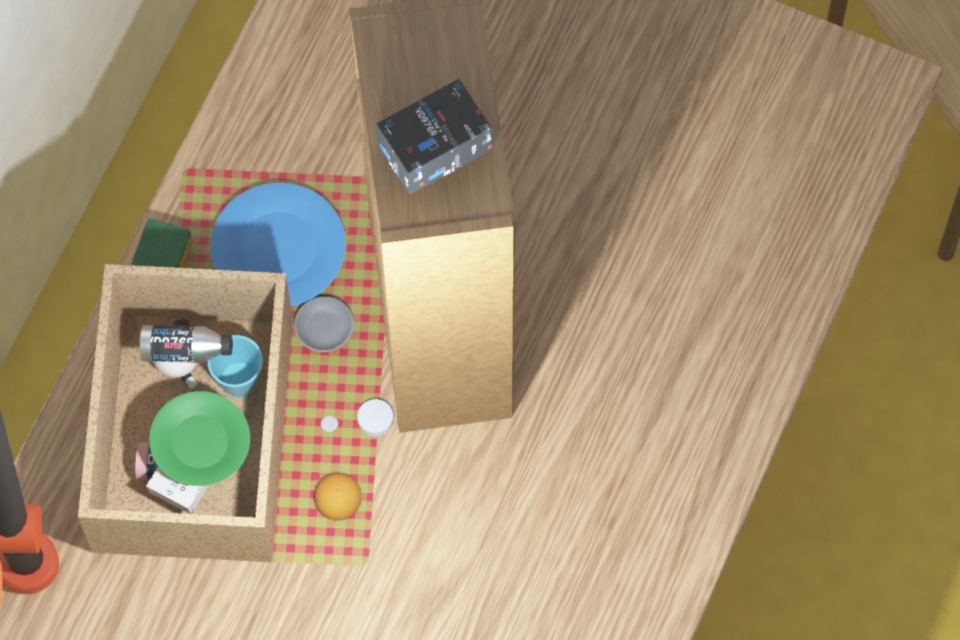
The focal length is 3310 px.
Prompt: I want to know how far the cup at (238, 367) is from the camera. Report lengths in metres.
Response: About 4.85 metres.

Prompt: Tell me how far into the scene the bottle at (182, 344) sits, measured from the camera. Report lengths in metres.
Response: Looks like 4.73 metres.

Prompt: Estimate, in the real 3D scene, the distance from the plate at (281, 237) to the cap at (375, 418). Report lengths in metres.
Response: Best guess: 0.32 metres.

